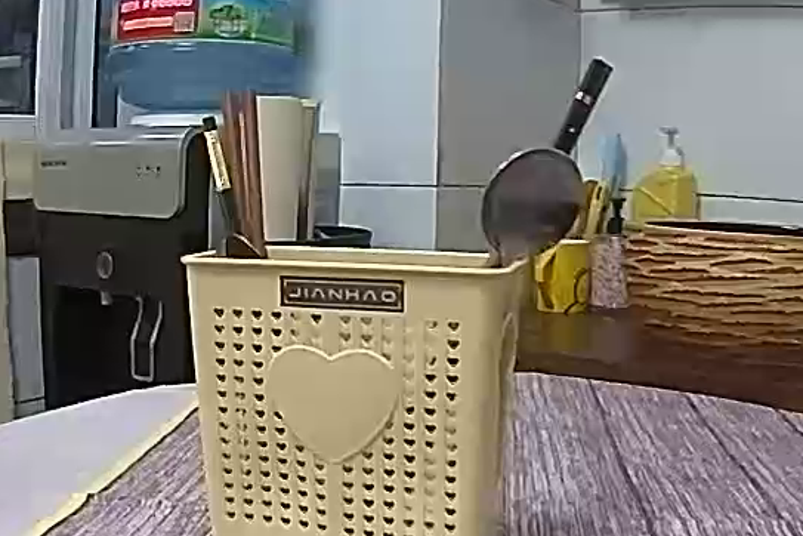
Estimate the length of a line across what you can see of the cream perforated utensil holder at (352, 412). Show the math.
True span ≈ 13.4 cm
Edge pixels: (200, 417), (505, 441)
Span in the image = √((505 − 200)² + (441 − 417)²) = 306 px
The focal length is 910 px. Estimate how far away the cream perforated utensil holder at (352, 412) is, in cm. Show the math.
Depth = focal length × true span ÷ span in the image = 910 × 13.4 ÷ 306 = 39.8 cm
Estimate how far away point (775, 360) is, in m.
0.944
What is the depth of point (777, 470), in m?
0.607
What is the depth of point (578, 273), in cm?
131.5
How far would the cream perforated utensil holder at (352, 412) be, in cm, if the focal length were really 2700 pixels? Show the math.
Depth = focal length × true span ÷ span in the image = 2700 × 13.4 ÷ 306 = 118.2 cm
